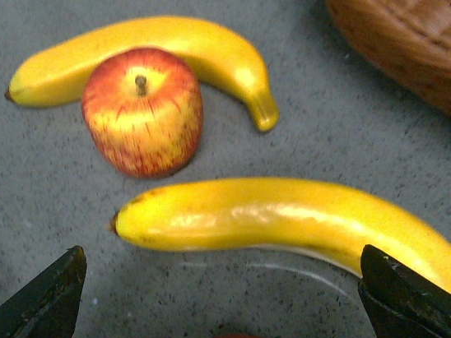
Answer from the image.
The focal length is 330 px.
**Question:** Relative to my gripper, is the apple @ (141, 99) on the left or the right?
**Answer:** left

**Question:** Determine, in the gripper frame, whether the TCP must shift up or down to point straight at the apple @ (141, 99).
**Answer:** up

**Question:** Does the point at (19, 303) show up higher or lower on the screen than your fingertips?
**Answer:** lower

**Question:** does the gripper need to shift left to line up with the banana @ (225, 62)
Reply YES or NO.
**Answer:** NO

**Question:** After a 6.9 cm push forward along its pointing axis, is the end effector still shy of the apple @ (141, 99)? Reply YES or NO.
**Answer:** YES

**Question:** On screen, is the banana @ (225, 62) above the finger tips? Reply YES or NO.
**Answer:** YES

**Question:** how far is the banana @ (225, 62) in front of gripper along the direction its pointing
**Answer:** about 150 mm

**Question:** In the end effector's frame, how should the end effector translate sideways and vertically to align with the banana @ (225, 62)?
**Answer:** 16 mm to the right; 30 mm up

